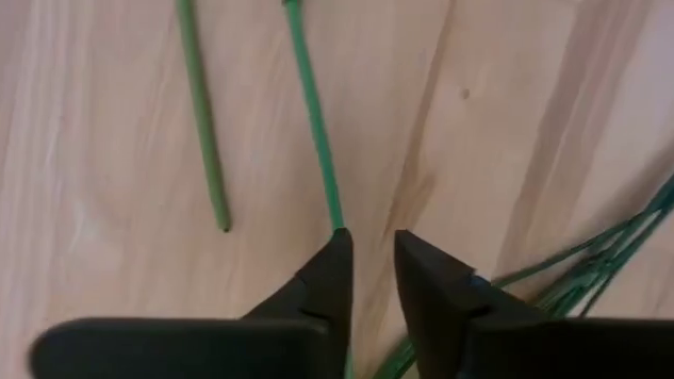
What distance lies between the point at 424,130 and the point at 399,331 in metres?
0.07

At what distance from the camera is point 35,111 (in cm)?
11.4

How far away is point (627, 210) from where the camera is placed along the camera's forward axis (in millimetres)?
123

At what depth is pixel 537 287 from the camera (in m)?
0.13

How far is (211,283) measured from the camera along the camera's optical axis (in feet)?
0.40

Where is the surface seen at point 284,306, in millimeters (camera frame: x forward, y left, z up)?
(62, 9, -21)

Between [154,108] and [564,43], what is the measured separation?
14.0cm

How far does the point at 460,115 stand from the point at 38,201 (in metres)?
0.15

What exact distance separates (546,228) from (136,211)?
146 mm

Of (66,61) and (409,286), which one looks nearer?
(409,286)

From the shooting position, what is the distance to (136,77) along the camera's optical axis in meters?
0.11

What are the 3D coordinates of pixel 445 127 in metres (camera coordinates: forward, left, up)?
(0.118, -0.037, 0.021)

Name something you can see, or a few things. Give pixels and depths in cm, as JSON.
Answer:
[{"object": "thin green flower stem", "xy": [313, 115], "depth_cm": 11.6}]

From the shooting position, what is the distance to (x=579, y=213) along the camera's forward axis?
4.84 inches

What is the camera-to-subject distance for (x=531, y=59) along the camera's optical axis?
0.12m

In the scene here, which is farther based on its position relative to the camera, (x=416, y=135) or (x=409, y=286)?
(x=416, y=135)

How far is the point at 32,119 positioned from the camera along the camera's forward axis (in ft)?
0.38
